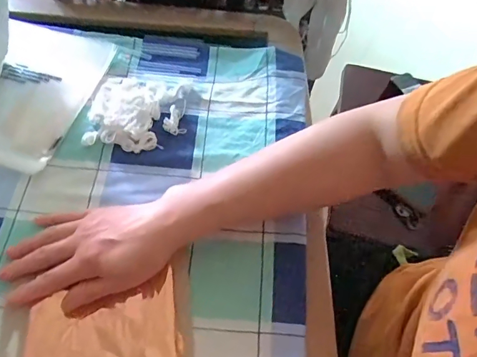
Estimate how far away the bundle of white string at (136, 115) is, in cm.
46.9
